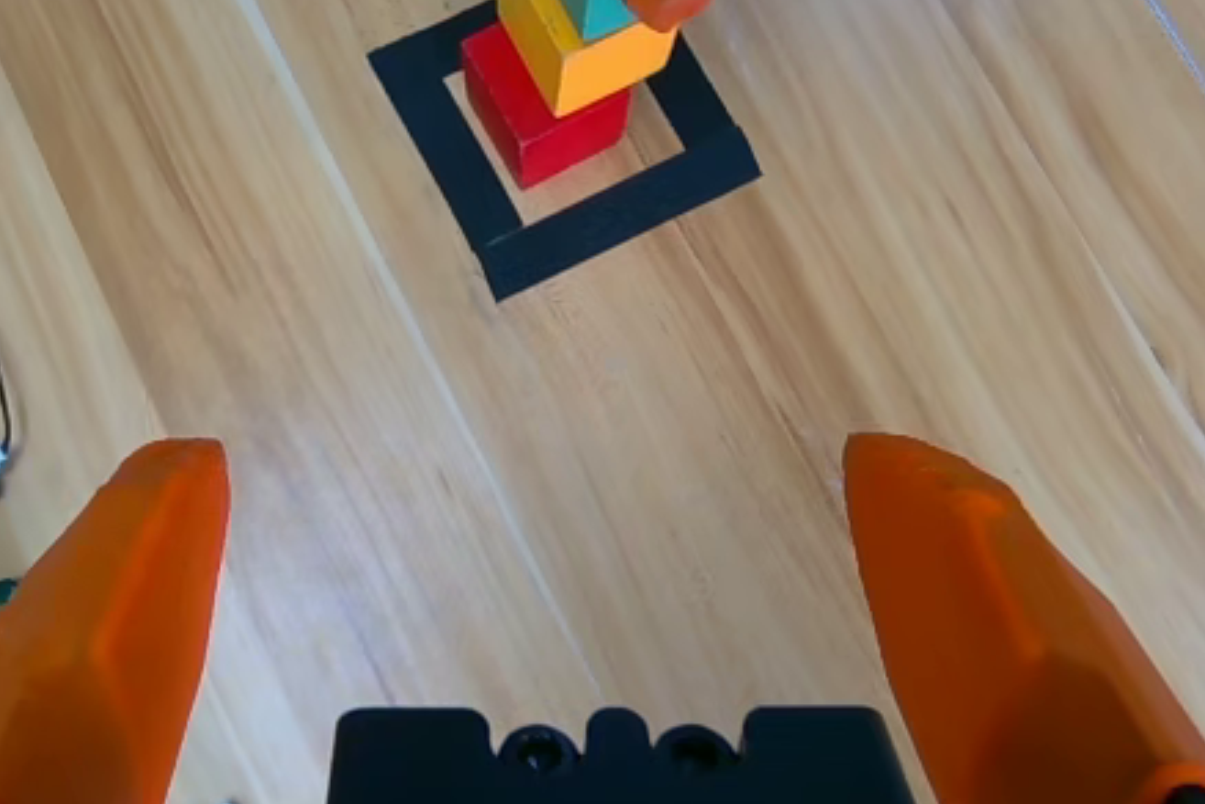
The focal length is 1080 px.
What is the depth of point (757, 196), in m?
0.372
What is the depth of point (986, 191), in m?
0.371
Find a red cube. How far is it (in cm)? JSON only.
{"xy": [535, 141], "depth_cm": 34.0}
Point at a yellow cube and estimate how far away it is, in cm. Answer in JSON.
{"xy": [579, 72], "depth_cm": 30.6}
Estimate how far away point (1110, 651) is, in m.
0.099
